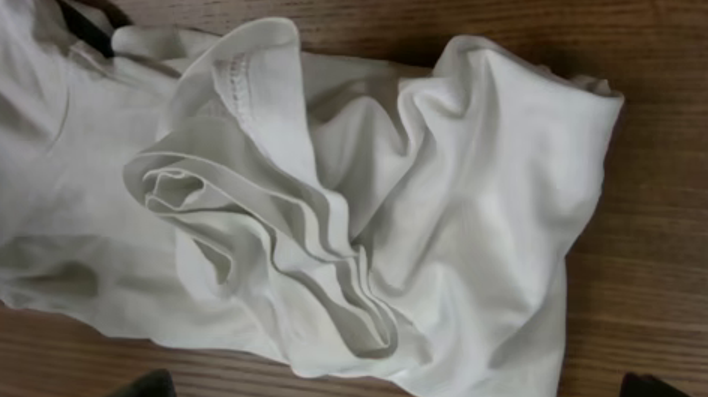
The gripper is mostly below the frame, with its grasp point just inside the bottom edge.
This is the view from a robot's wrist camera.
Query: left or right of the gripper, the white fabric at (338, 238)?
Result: Left.
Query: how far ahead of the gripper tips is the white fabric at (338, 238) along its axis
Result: Roughly 91 mm.
